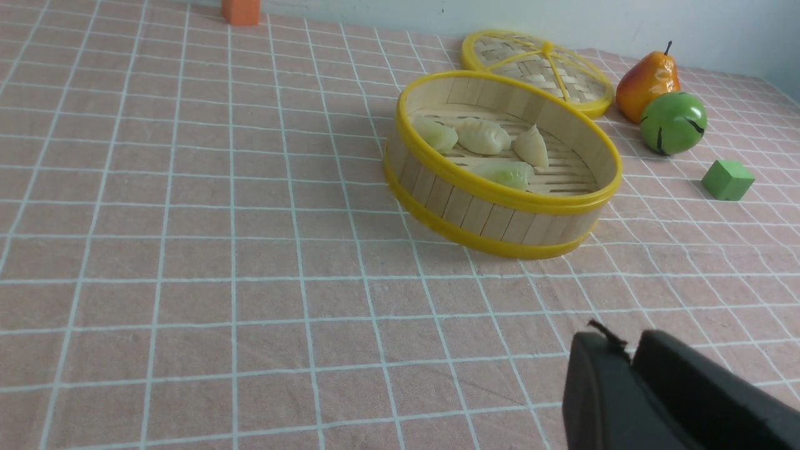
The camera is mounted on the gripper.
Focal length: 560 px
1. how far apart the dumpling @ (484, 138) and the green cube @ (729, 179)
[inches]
About 12.8 in
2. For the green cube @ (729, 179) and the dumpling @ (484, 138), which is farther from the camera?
The green cube
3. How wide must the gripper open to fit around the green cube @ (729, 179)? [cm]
About 5.0 cm
